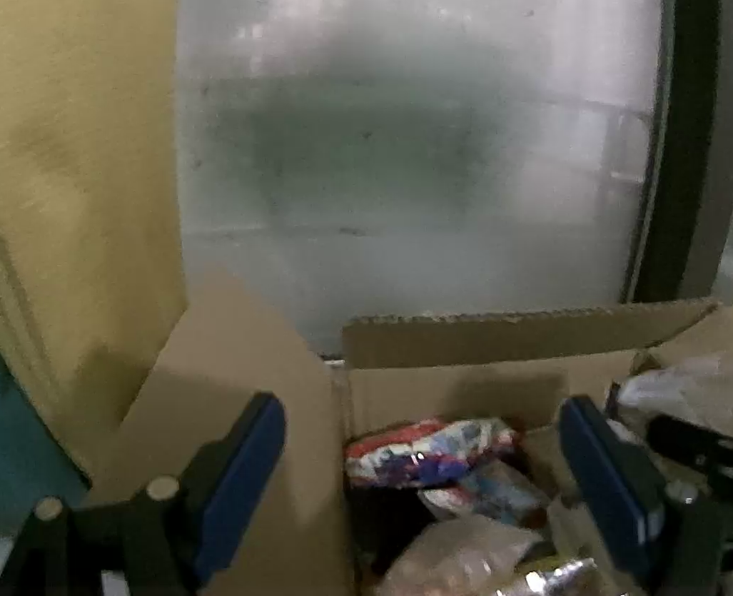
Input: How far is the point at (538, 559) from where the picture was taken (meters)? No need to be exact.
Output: About 0.20 meters.
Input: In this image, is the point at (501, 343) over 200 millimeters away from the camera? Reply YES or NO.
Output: YES
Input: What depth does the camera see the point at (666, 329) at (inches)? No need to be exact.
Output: Maybe 10 inches.
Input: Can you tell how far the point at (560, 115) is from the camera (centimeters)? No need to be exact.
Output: About 31 centimeters.
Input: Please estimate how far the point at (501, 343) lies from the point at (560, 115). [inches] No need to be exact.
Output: That's roughly 8 inches.
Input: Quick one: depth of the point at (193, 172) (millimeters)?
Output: Roughly 297 millimeters from the viewpoint.
